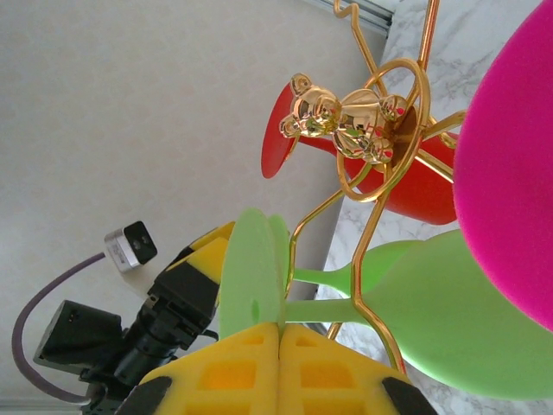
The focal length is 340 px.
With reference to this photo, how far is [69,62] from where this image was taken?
626 millimetres

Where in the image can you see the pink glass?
(510, 173)

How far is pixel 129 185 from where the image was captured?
2.283ft

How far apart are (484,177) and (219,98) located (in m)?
0.705

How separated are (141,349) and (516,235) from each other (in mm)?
370

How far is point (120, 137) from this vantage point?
2.214 feet

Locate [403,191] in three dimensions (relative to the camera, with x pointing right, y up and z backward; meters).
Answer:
(0.106, 0.016, -0.283)

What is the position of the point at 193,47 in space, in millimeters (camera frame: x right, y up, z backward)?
(-169, 332, -688)

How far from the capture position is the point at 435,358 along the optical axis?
12.7 cm

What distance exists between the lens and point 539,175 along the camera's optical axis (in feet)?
0.223

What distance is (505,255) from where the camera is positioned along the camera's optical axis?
70 mm

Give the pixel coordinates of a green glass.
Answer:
(432, 320)

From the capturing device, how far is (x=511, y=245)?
69 mm

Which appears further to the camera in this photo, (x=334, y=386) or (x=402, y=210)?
(x=402, y=210)

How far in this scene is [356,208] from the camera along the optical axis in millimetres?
710

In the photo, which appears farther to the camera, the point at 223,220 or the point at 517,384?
the point at 223,220

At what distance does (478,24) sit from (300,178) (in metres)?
0.444

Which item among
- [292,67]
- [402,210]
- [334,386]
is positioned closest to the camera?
[334,386]

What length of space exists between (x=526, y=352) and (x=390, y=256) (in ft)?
0.424
